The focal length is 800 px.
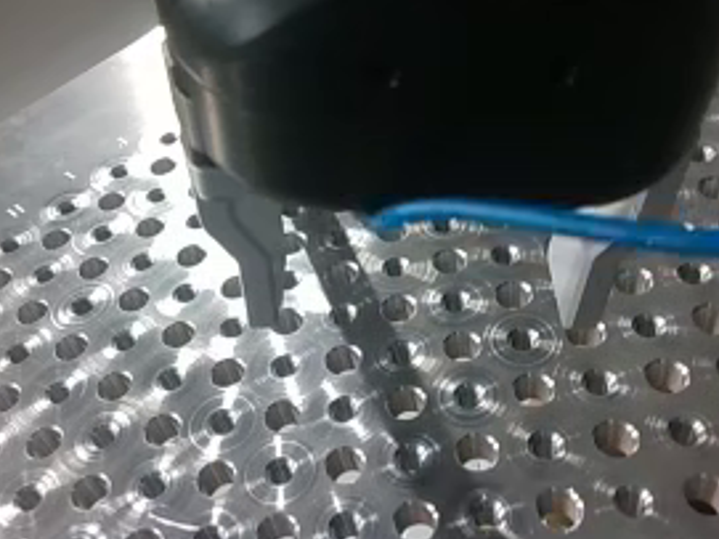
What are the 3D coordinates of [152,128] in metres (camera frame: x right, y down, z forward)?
(-0.069, -0.047, 0.271)

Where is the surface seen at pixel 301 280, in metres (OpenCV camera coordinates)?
(-0.015, 0.003, 0.212)

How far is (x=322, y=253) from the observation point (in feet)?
0.715

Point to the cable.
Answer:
[651,234]

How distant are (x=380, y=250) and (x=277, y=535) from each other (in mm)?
81

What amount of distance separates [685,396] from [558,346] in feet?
0.094

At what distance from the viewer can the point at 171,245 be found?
0.754ft

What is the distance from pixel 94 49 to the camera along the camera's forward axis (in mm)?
1738

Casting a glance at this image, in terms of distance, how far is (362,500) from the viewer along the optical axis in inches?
6.55

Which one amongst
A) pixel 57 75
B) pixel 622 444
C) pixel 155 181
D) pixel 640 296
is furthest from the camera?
pixel 57 75

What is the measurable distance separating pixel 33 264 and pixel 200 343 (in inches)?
2.58

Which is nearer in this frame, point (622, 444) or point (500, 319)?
point (622, 444)

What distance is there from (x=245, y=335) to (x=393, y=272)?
0.137ft

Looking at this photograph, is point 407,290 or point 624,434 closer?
point 624,434

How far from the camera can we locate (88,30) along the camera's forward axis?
1.800m

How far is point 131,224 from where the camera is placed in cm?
23.9

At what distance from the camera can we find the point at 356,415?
18.1cm

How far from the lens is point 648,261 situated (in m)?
0.198
